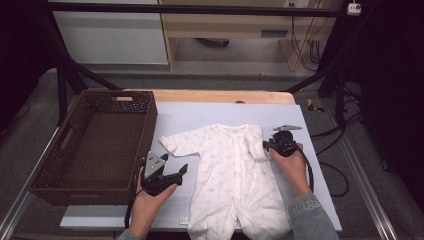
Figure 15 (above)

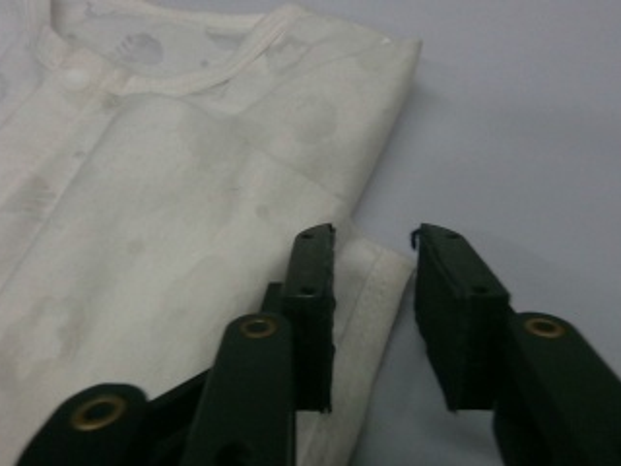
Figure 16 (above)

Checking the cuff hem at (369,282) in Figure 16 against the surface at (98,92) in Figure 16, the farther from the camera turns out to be the surface at (98,92) in Figure 16.
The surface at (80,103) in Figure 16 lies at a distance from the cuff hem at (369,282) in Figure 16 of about 10.8 cm.
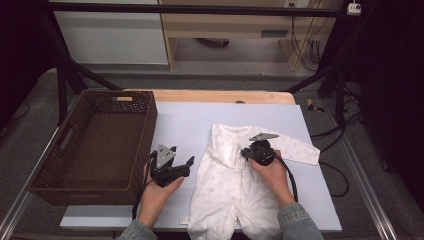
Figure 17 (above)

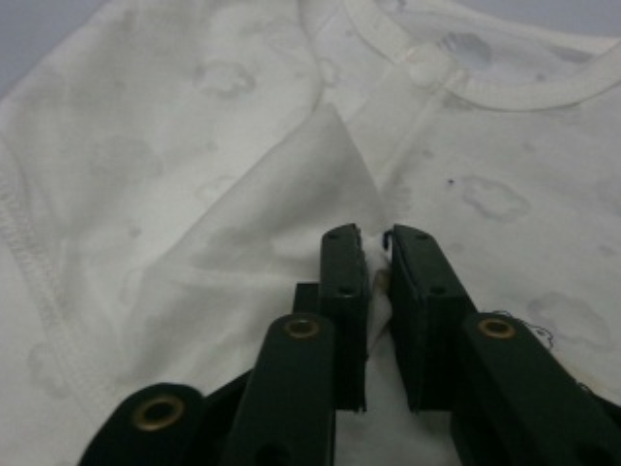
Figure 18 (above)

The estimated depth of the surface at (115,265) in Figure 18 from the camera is 9.8 cm.
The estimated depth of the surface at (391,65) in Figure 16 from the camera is 11.9 cm.
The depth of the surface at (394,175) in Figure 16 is 11.7 cm.
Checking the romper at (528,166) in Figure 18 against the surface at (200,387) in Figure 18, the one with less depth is the surface at (200,387) in Figure 18.
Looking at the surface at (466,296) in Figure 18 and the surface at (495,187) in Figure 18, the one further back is the surface at (495,187) in Figure 18.
